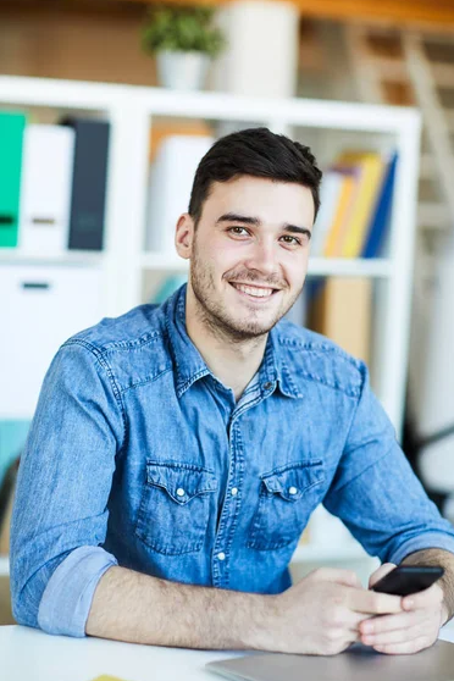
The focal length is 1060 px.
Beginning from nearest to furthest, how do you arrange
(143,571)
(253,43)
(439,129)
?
(143,571)
(253,43)
(439,129)

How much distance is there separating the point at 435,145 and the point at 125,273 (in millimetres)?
3135

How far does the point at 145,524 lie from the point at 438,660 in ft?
1.71

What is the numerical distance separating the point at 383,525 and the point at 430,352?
2.88 m

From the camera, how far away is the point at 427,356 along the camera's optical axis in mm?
4447

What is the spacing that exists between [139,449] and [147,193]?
1804mm

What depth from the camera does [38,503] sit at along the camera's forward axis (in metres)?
1.33

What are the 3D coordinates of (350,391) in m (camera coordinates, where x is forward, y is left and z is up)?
(1.70, -0.20, -0.08)

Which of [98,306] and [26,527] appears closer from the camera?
[26,527]

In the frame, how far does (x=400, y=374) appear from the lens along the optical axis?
3217 mm

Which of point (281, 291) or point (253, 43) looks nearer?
point (281, 291)

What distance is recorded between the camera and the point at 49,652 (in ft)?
3.71

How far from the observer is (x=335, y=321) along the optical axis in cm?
322

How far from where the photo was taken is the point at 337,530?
3303 mm

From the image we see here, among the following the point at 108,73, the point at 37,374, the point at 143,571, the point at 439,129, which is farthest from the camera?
the point at 108,73

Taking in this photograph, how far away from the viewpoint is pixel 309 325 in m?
3.31

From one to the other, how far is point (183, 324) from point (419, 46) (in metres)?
5.05

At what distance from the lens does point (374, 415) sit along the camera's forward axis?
5.63 feet

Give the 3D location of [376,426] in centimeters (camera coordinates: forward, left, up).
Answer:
(171, -24, -14)

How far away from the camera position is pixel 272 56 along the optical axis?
4689 mm

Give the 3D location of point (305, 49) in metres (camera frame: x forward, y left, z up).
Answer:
(7.06, -0.52, 1.94)

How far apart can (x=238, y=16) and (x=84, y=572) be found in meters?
3.90

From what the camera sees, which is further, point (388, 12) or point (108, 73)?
point (108, 73)
